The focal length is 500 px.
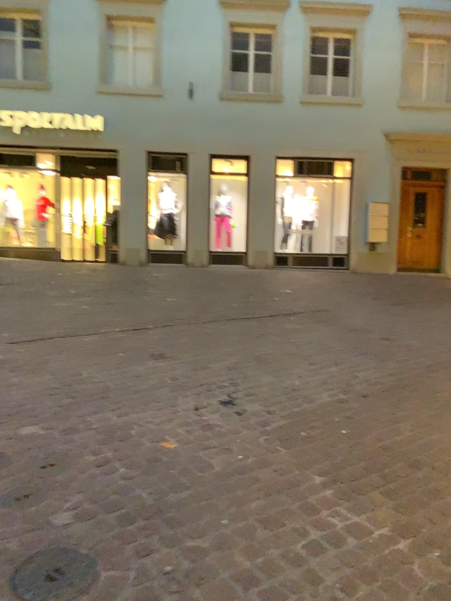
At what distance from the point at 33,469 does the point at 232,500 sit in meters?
0.96

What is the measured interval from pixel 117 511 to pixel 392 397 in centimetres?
222

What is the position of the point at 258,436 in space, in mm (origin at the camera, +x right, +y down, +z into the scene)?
(195, 824, 2873)

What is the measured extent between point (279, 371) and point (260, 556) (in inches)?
91.8

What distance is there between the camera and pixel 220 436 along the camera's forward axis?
2844mm

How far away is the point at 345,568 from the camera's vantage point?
1.81 m

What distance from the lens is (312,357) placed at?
15.0 feet

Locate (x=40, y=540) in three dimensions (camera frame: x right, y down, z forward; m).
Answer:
(-0.69, 0.92, 1.87)

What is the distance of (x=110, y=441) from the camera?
2.70 metres

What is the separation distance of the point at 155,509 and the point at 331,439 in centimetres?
119

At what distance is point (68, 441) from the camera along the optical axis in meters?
2.66

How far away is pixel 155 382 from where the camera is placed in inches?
146

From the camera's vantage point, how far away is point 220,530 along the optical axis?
1977 mm

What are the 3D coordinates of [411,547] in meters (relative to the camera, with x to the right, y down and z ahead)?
(0.72, 0.98, 1.93)

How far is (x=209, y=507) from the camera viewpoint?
214 cm

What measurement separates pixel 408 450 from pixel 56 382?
2355 millimetres

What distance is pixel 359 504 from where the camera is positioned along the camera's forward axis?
2213mm
